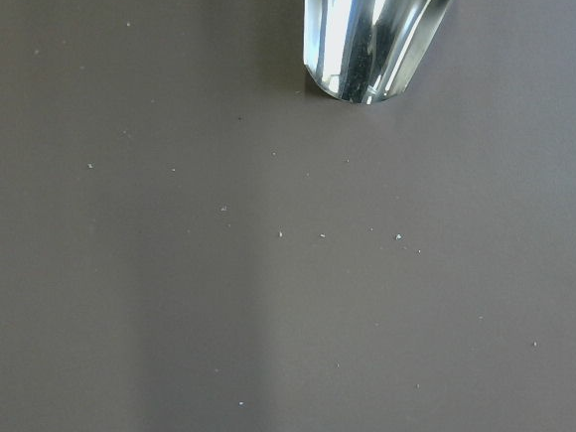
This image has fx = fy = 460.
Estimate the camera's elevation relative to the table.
It's 31.3 centimeters up.
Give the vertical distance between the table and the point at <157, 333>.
It's 0.0 centimeters up.
